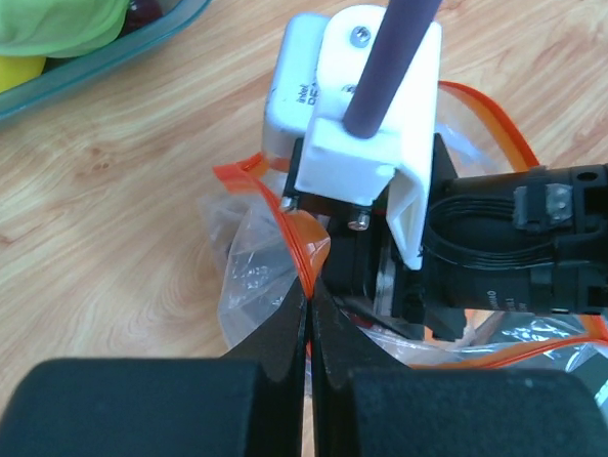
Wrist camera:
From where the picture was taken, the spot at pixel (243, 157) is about 29.8 cm away.
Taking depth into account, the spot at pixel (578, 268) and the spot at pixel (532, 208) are 2.5 cm apart.
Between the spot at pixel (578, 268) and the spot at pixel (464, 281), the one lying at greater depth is the spot at pixel (464, 281).
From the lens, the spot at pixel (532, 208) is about 14.0 cm away.
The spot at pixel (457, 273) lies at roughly 15.2 cm from the camera.
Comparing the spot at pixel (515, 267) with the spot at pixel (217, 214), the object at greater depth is the spot at pixel (217, 214).
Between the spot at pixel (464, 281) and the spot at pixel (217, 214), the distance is 18.7 cm.
